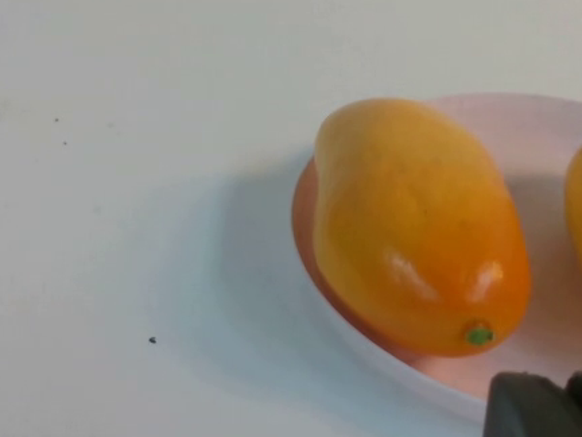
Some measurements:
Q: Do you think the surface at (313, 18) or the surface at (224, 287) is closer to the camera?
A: surface at (224, 287)
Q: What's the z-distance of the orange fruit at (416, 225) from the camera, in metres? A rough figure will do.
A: 0.25
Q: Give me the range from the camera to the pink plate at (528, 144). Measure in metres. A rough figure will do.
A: 0.37
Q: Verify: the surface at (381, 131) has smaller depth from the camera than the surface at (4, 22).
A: yep
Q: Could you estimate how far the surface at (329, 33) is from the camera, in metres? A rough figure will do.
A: 0.46
